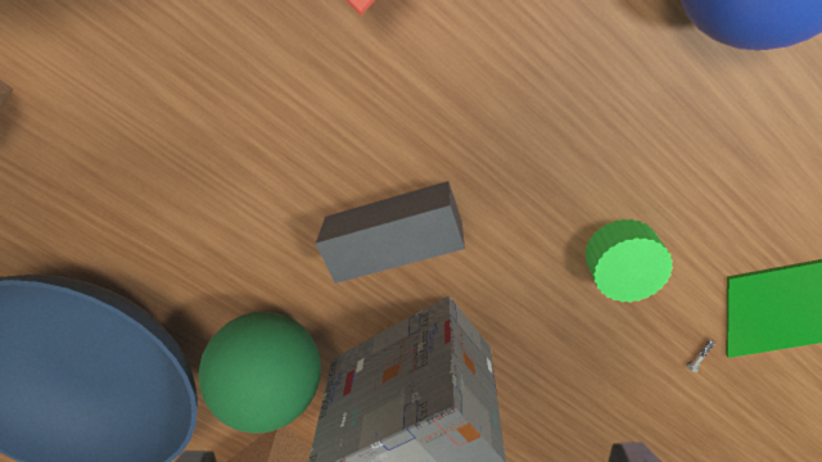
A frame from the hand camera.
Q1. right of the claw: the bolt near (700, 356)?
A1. Yes

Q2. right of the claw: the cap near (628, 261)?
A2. Yes

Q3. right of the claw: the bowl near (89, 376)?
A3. No

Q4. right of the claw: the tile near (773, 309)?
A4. Yes

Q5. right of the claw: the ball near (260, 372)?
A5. No

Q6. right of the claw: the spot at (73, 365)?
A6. No

